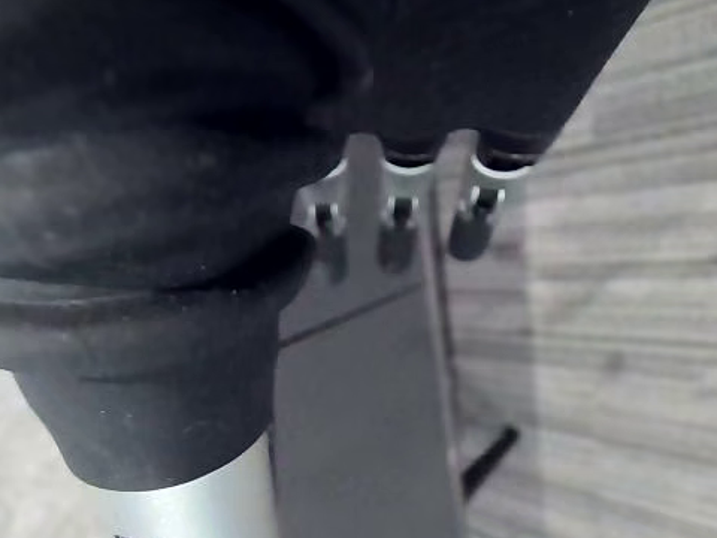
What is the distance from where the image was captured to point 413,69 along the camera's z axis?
0.263 ft

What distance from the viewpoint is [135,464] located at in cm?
6.0

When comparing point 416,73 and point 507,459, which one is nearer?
point 416,73

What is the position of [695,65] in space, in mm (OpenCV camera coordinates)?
(342, -206, 465)

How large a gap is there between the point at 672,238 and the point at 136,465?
0.599 m

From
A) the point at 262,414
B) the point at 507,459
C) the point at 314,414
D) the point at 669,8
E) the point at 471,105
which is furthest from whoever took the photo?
the point at 507,459

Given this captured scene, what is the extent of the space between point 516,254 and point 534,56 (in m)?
0.608

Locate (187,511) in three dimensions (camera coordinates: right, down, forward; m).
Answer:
(-0.026, 0.037, 0.064)

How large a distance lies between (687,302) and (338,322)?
41.7cm

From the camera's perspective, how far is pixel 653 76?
493mm

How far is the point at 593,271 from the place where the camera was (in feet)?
1.898

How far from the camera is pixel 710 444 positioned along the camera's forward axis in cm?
52.1

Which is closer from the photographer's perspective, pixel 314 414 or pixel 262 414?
pixel 262 414

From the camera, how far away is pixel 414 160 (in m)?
0.141

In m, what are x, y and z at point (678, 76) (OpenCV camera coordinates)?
(0.333, -0.198, 0.477)

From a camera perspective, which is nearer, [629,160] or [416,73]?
[416,73]

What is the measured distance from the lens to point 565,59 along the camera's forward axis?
7.9 cm

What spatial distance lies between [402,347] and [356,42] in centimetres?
40.7

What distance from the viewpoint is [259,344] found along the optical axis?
0.064m

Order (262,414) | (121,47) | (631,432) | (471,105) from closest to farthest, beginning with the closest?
(121,47)
(262,414)
(471,105)
(631,432)

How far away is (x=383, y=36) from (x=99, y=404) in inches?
2.56

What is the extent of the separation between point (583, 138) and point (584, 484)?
19.87 inches

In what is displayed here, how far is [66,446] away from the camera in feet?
0.202
